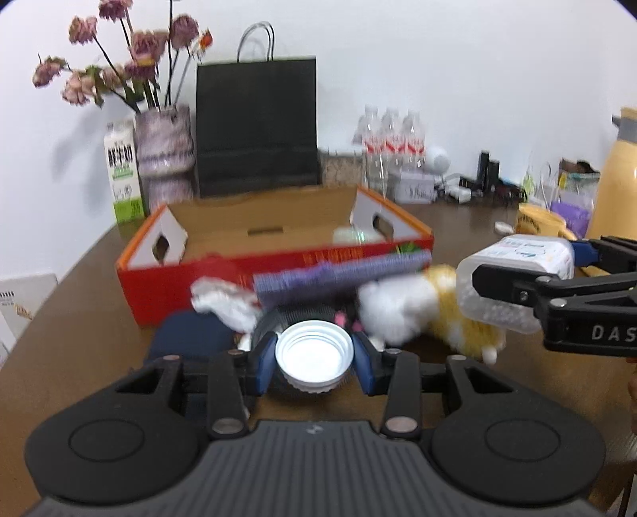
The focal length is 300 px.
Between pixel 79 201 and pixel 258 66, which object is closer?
pixel 258 66

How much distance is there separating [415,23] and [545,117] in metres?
0.649

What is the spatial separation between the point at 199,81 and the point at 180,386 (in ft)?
2.028

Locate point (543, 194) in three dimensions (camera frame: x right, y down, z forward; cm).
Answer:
(68.3, -21.4, 68.0)

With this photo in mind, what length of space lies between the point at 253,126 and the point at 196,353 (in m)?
0.504

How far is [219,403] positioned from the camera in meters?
0.068

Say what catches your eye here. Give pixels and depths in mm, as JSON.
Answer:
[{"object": "white screw cap", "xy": [314, 358], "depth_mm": 143}, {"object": "milk carton", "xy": [123, 170], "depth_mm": 543}, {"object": "white-and-yellow plush toy", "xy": [430, 310], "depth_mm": 226}, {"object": "red cardboard tray", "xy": [278, 259], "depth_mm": 271}, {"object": "black paper bag", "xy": [256, 127], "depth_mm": 562}, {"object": "brown table", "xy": [80, 318], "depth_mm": 278}]

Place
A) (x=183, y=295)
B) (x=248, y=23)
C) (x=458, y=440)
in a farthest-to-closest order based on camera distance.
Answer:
1. (x=248, y=23)
2. (x=183, y=295)
3. (x=458, y=440)

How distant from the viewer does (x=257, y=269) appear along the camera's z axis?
27.1cm

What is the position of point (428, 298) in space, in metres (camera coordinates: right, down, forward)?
(0.091, 0.026, 0.228)

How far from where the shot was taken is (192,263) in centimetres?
25.1

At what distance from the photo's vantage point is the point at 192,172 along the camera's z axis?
60.9 centimetres

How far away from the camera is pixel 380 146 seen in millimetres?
683

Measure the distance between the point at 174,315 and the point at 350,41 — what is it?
29.05 inches

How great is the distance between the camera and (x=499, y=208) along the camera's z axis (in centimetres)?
68.2

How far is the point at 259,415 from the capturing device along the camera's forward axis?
19.3 centimetres

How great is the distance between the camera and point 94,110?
528 mm

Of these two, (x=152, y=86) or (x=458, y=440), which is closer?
(x=458, y=440)
